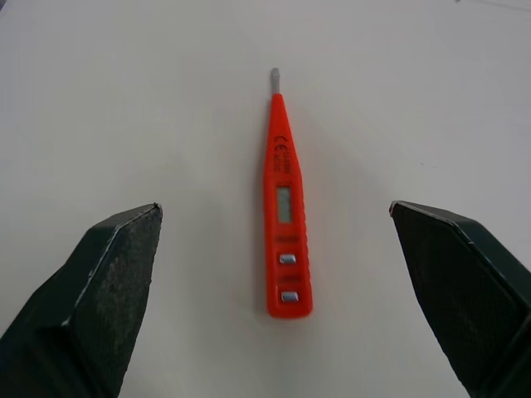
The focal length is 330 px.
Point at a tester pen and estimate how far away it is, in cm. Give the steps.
Location: (284, 215)
Edges: (263, 194), (302, 192)
Apparent size = sqrt((302 - 263)**2 + (194 - 192)**2) = 39 px
Physical size ~ 1.6 cm
Depth = focal length * physical size / apparent size = 330 * 1.6 / 39 = 13.5 cm
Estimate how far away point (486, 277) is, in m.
0.061
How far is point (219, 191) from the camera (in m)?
0.144
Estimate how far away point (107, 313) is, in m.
0.064
